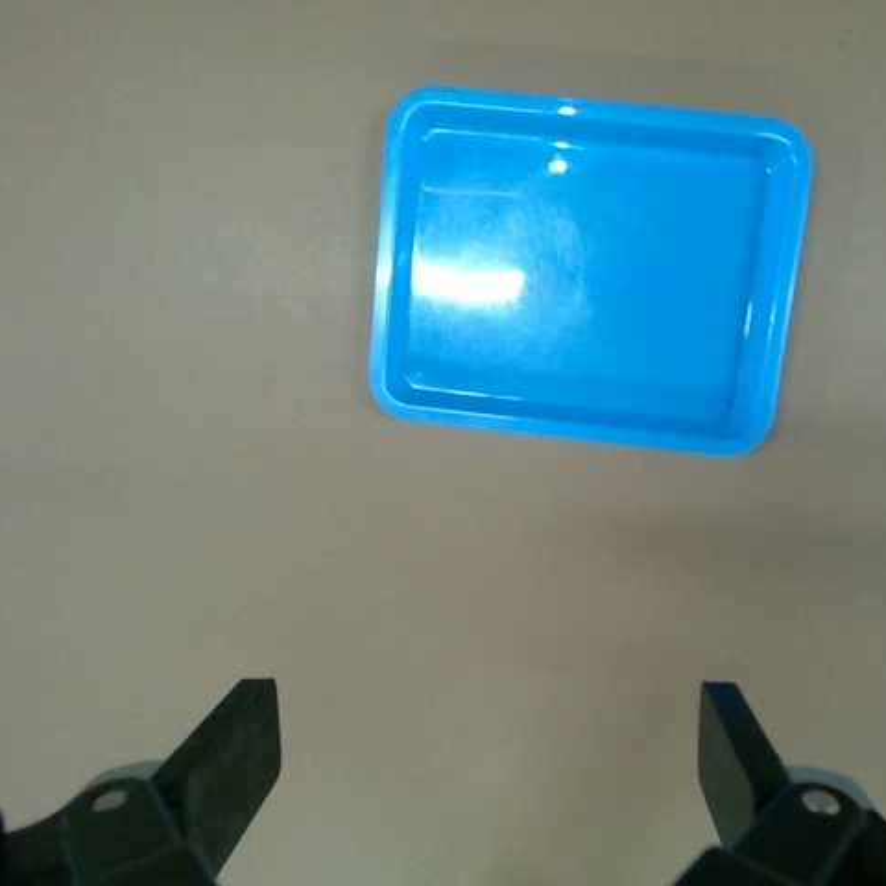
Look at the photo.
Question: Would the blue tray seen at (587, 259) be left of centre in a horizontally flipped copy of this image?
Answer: yes

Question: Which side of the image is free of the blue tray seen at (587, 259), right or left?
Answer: left

